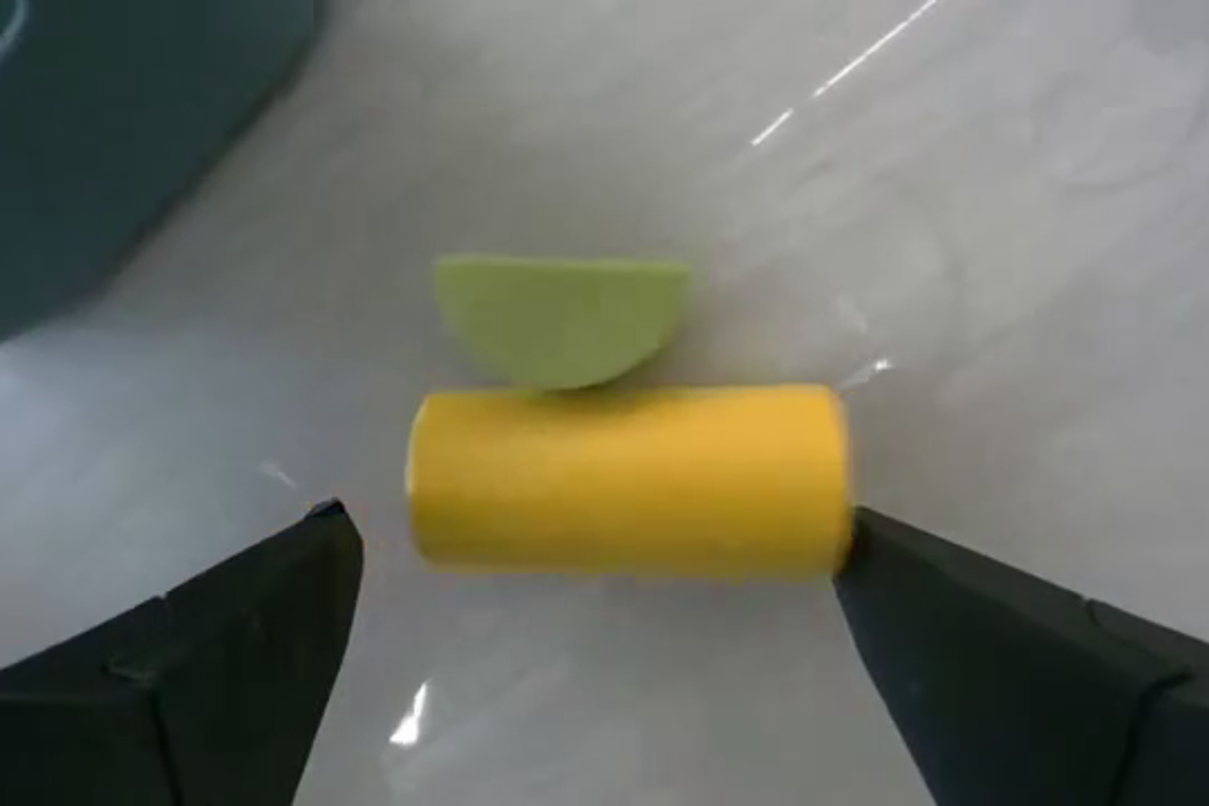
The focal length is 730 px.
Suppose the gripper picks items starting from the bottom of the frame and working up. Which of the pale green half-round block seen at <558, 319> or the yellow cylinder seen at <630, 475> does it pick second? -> The pale green half-round block.
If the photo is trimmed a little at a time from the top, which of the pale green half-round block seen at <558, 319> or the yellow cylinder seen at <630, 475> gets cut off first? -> The pale green half-round block.
